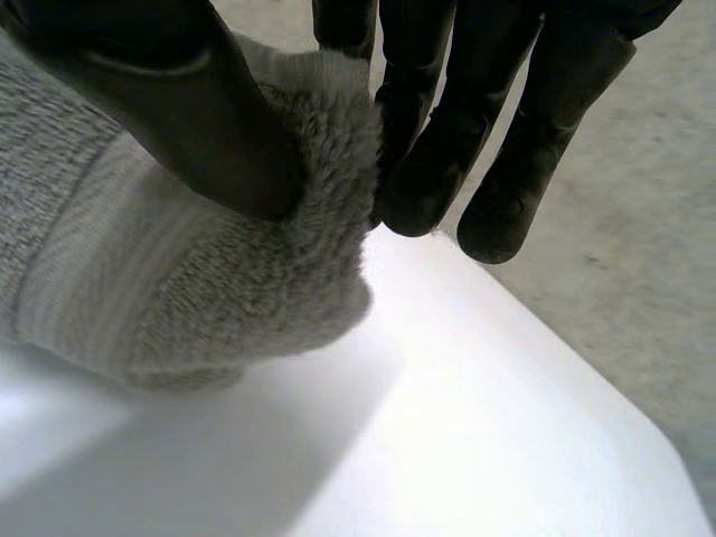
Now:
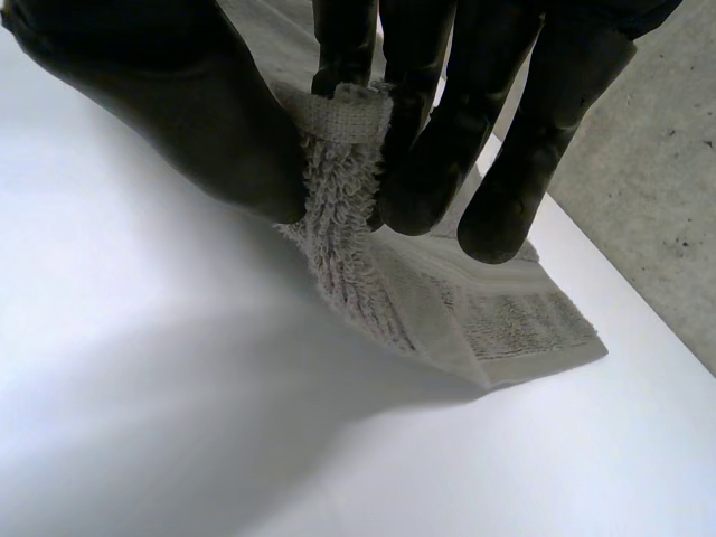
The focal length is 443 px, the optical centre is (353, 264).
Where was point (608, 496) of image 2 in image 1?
[417, 374]
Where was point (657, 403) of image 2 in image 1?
[457, 306]
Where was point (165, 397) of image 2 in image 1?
out of view
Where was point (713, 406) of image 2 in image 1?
[501, 305]
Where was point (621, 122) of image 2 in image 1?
hidden
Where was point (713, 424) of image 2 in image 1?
[501, 317]
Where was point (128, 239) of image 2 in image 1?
out of view
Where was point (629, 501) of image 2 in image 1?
[436, 375]
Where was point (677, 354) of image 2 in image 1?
[472, 270]
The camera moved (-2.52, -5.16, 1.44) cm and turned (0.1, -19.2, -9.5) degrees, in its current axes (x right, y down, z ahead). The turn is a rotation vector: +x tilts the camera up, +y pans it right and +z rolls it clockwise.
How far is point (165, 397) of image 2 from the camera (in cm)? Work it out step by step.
Same point in image 1: out of view, so can't triangulate
Depth by eye: about 19.2 cm
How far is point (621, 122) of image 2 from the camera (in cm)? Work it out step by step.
Same point in image 1: hidden, so can't triangulate
Depth by eye: about 56.1 cm
